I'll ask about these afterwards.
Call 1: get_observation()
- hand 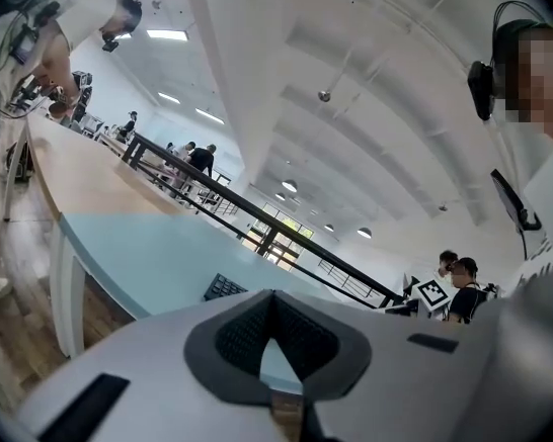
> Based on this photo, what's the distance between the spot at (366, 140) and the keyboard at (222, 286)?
4.01 m
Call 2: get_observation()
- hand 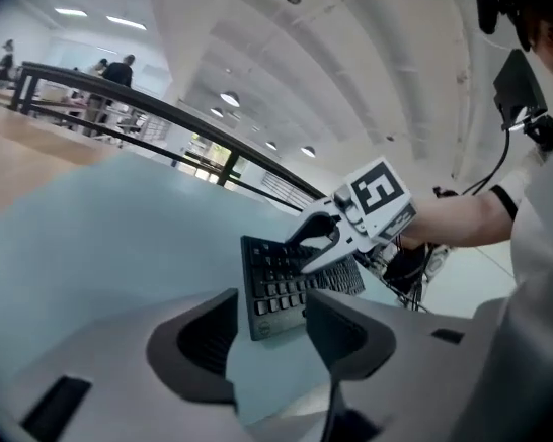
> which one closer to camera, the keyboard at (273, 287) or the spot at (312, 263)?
the keyboard at (273, 287)
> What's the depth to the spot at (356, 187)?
0.19 m
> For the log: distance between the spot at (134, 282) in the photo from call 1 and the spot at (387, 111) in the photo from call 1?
3.61 m
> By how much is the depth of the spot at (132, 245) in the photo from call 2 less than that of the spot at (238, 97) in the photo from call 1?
1.86 m
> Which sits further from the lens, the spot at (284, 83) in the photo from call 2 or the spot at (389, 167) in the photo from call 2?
the spot at (284, 83) in the photo from call 2
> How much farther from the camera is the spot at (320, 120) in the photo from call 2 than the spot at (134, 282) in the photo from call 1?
4.17 m
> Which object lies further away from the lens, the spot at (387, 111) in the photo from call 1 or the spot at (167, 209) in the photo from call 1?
the spot at (387, 111) in the photo from call 1
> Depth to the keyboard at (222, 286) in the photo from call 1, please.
0.34 m
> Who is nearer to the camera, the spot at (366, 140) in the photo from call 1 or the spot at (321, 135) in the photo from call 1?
the spot at (366, 140) in the photo from call 1
